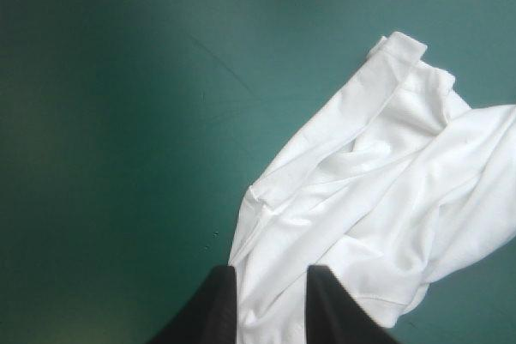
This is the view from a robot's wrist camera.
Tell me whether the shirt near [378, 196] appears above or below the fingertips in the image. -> Above.
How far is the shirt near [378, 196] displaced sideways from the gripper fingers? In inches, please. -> 3.6 inches to the right.
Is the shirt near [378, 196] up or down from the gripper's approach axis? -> Down.
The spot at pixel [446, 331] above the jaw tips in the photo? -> No.
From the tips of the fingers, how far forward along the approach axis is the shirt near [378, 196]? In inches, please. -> 9.0 inches.
